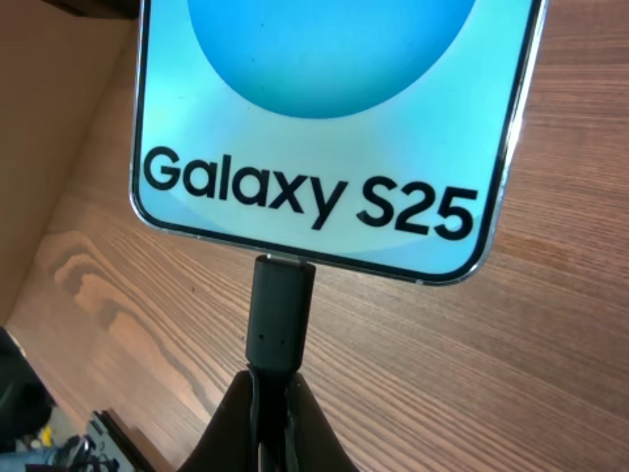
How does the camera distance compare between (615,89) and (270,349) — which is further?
(615,89)

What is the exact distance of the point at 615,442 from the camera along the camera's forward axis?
274 mm

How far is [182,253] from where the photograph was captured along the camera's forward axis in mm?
532

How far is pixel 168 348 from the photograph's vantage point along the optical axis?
0.501m

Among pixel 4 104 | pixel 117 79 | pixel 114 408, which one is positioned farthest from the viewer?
pixel 117 79

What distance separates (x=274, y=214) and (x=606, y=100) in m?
0.347

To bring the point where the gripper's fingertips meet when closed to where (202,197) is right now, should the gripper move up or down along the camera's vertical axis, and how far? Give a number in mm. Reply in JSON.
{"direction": "up", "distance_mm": 42}

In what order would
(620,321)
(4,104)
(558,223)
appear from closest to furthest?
(620,321) < (558,223) < (4,104)

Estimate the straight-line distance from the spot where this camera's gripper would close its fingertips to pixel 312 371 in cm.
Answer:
30.9

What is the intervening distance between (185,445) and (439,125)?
0.476m

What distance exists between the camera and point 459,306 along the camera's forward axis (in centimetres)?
34.1

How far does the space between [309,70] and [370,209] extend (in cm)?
2.6

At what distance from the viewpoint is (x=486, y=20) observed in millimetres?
69

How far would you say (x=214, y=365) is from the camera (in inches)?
17.94

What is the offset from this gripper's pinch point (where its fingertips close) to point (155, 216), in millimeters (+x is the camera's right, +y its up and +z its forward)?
(-22, 38, -11)

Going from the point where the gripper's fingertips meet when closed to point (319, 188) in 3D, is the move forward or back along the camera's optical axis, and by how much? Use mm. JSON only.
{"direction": "back", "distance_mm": 18}

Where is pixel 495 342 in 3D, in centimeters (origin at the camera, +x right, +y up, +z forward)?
(13.0, -7.7, 32.2)

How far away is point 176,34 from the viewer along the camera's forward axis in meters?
0.078

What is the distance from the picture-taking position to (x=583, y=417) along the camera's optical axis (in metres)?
0.285

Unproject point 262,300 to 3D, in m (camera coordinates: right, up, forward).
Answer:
(-0.011, -0.013, 0.087)

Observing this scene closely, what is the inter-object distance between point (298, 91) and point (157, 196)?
0.113 feet

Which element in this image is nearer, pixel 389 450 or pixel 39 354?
pixel 389 450

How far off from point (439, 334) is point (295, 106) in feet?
0.991

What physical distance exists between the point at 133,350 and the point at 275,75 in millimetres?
547

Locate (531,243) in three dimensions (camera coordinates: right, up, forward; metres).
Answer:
(0.158, -0.005, 0.328)

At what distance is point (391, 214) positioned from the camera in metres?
0.075

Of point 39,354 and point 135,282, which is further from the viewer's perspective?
point 39,354
